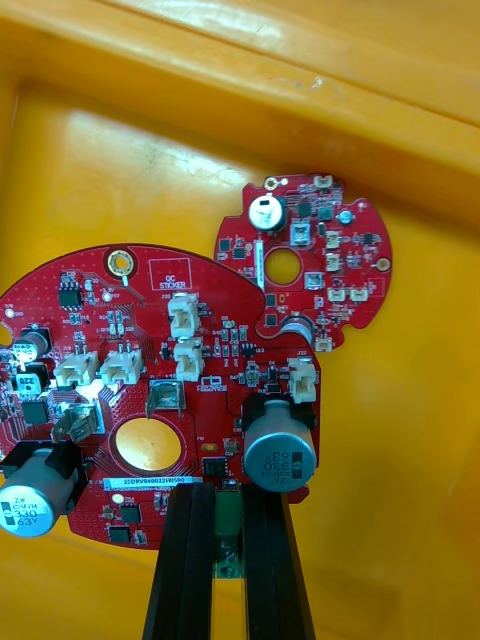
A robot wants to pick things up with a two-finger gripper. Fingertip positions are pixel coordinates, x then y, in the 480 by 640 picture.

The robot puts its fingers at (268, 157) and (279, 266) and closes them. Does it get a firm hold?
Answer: No

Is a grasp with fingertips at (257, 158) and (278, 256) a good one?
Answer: No

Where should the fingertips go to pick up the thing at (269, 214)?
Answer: [[240, 217], [297, 211]]

